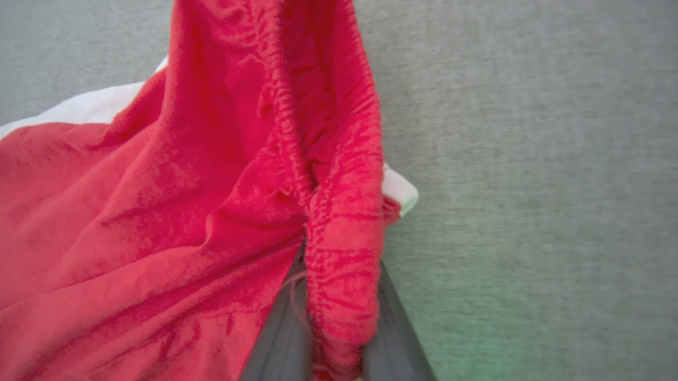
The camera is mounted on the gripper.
Measured from the camera, the closer of the surface at (485, 283) and the surface at (373, 50) is the surface at (485, 283).
Measured from the camera, the closer of the surface at (465, 53) and the surface at (582, 342) is the surface at (582, 342).
Straight-line distance, the surface at (580, 212) to the surface at (453, 294): 0.05 m.
In this image, the depth of the surface at (503, 198) is roughly 0.09 m.
In camera coordinates, the surface at (453, 294) has a depth of 0.09 m.
The surface at (582, 342) lies at a distance from the surface at (373, 50) of about 0.14 m.
Measured from the camera, the surface at (580, 212) is 0.09 m away.
